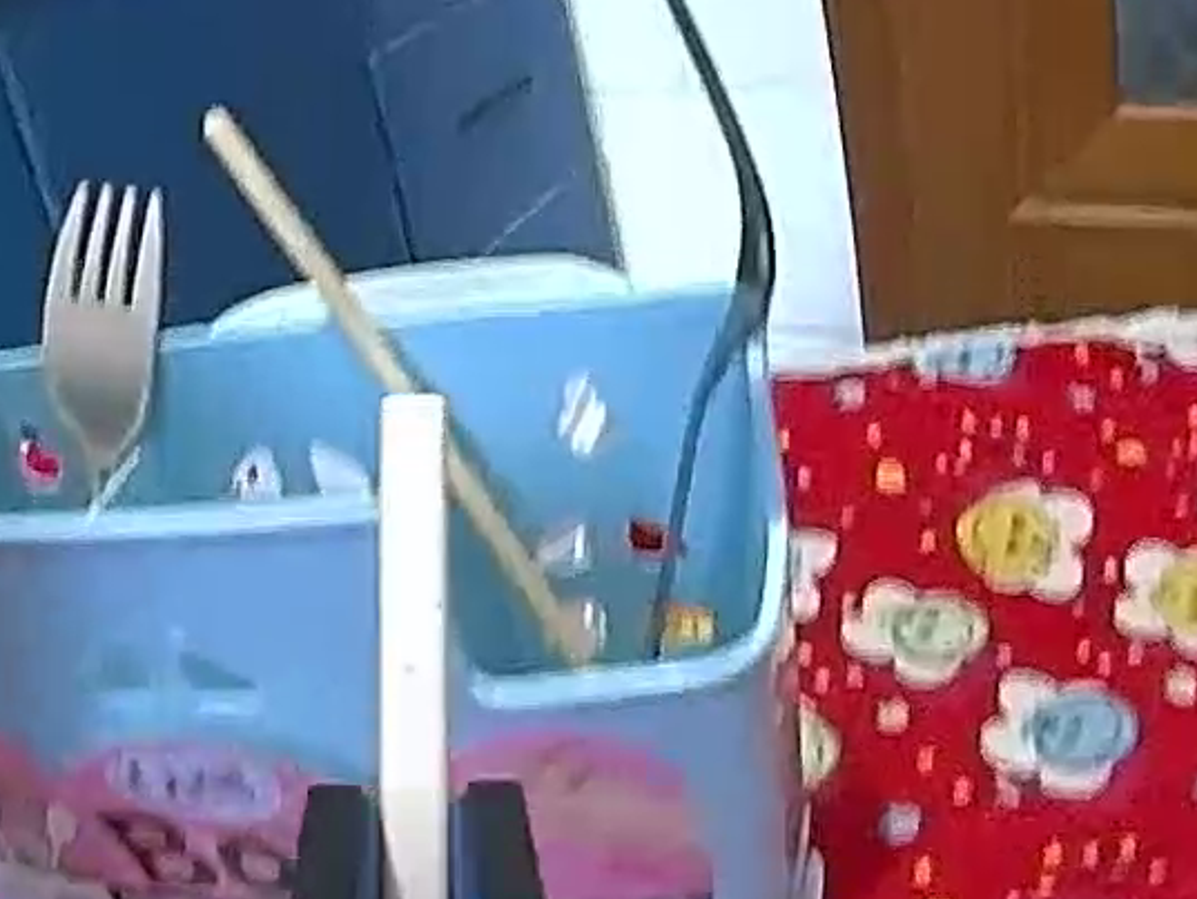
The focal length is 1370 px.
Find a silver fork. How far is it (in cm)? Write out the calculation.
Location: (103, 326)
Edges: (85, 477), (115, 184)
Apparent span = sqrt((115 - 85)**2 + (477 - 184)**2) = 295 px
Actual span ~ 6.1 cm
Distance from the camera = focal length * actual span / apparent span = 1370 * 6.1 / 295 = 28.3 cm
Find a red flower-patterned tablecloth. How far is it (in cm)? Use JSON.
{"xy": [1180, 717], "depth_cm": 28.5}
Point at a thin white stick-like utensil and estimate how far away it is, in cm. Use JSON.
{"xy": [411, 627], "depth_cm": 13.2}
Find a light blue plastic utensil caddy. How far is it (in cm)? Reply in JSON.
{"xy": [266, 694], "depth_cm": 21.9}
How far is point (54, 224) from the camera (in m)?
0.89
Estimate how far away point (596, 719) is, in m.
0.21
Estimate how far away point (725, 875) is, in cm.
22.6
